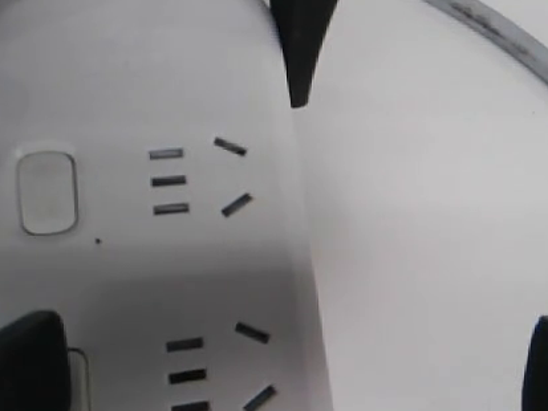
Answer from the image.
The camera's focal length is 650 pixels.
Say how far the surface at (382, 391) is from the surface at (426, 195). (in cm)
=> 5
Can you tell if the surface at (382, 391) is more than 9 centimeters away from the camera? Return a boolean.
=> true
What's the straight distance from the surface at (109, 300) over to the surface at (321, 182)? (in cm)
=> 7
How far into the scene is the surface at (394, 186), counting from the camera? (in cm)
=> 18
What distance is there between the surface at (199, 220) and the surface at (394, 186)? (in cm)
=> 7
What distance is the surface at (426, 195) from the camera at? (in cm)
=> 18
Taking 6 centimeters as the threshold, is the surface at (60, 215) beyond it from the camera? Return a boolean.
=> true
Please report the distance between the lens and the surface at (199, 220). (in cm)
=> 14
